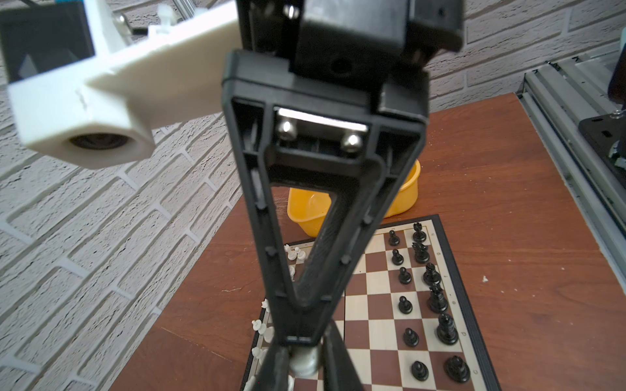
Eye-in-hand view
Compute the depth of the spot at pixel (367,235) in camera coordinates. [cm] Just the number.
7.9
Compute the depth of the spot at pixel (341,241) in camera coordinates. [cm] Just the number.
8.1
Compute the depth of the spot at pixel (207,244) in camera coordinates. [cm] Just the number.
62.1
Compute the depth of the spot at pixel (473,226) in camera coordinates. [cm] Just the number.
31.8
